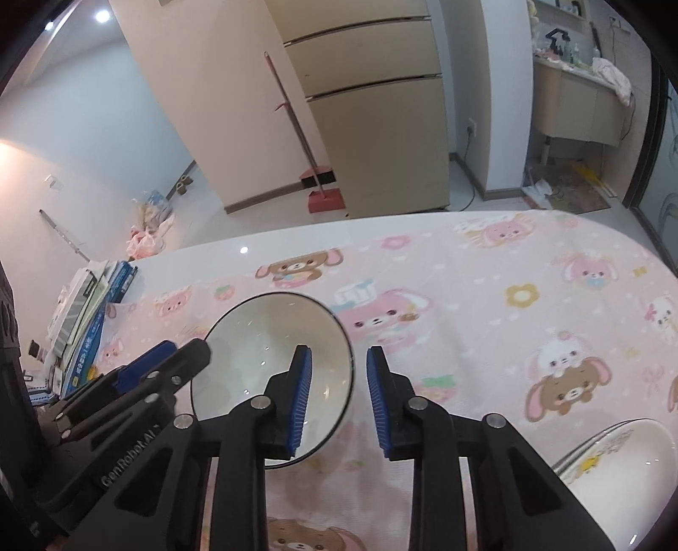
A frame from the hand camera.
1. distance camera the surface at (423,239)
24.8 cm
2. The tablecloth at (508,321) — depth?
17.9 cm
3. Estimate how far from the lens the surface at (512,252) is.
21.2 cm
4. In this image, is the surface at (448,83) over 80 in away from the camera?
no
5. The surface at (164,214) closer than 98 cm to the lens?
no
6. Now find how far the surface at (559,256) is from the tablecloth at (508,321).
10.5 cm
